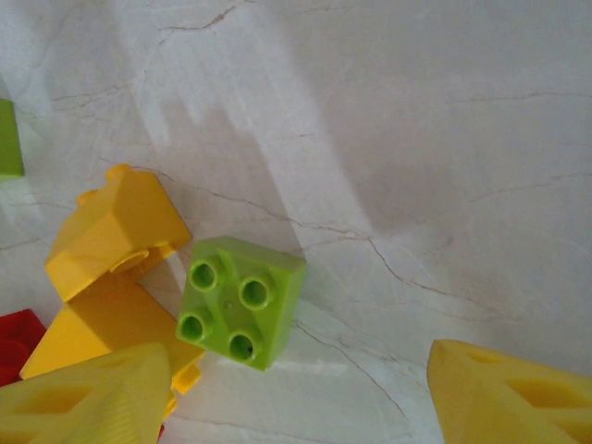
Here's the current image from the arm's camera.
**How far is pixel (508, 224) from where the picture was taken in millimeters? Return JSON.**
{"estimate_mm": 103}

**How far are pixel (440, 290) and pixel (400, 61) from each other in millimeters? Return JSON.**
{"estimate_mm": 70}

**Am I right that pixel (440, 290) is closer to the camera than pixel (32, 409), or not? Return JSON.**
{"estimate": false}

**Would you say pixel (217, 32) or pixel (495, 75) is farther from the camera? Return JSON.**
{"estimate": "pixel (217, 32)"}

